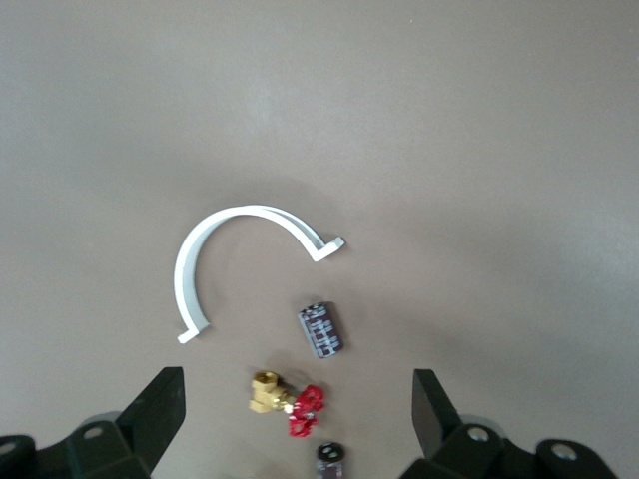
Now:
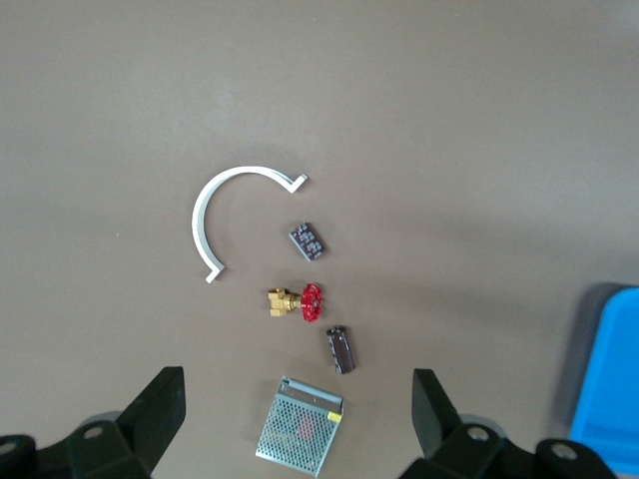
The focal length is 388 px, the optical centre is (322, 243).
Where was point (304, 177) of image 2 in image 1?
[338, 243]
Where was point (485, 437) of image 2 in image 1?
on the gripper
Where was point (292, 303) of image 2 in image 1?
[281, 403]
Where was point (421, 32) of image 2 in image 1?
[571, 75]
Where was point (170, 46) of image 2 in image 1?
[202, 19]
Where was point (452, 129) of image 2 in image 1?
[576, 230]
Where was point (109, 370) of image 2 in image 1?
[48, 402]
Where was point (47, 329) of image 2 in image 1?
out of view
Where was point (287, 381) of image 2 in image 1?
out of view
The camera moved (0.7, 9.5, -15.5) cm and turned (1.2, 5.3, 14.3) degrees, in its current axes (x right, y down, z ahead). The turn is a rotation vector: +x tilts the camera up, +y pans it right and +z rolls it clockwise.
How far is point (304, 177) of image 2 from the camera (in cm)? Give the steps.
Same point in image 1: (338, 243)
Lens distortion: small
Without the rotation = (338, 243) rotated by (-1.2, -5.3, -14.3) degrees = (303, 252)
Disparity in y = 252 - 177 = 75 px
Pixels from centre = 252 - 243 = 9 px
Depth = (focal length × move down - pixels from centre × move ahead) / disparity = (388 × 9.5 - 9 × (-15.5)) / 75 = (3686 - (-139.5)) / 75 = 3825.5 / 75 = 51.0 cm
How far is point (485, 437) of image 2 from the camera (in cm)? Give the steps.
Same point in image 1: it moves with the camera, so can't triangulate
Depth by eye ≈ 10.2 cm
